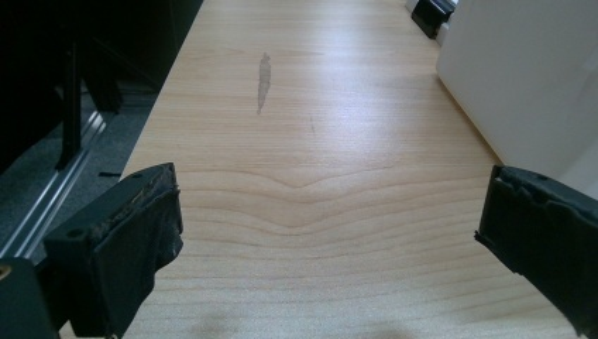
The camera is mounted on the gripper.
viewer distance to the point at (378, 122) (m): 0.22
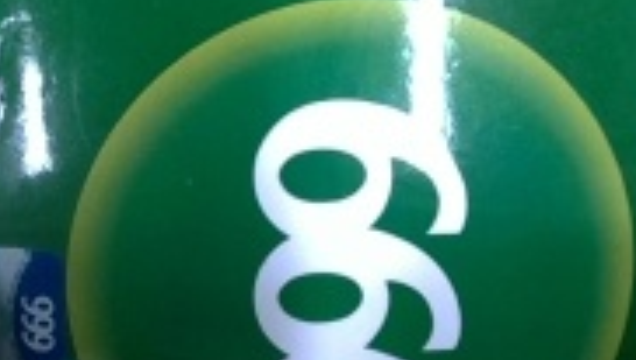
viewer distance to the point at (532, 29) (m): 0.07
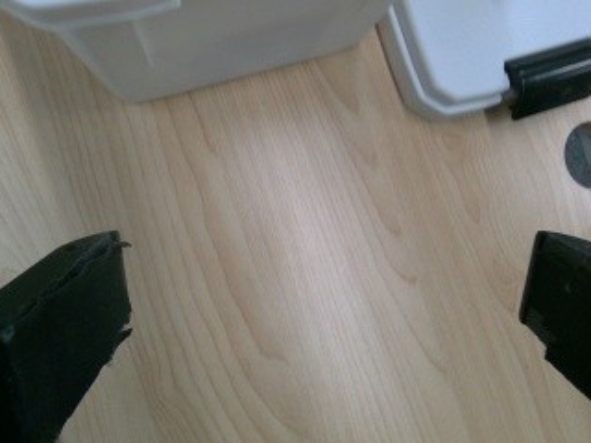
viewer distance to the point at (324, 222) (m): 0.25
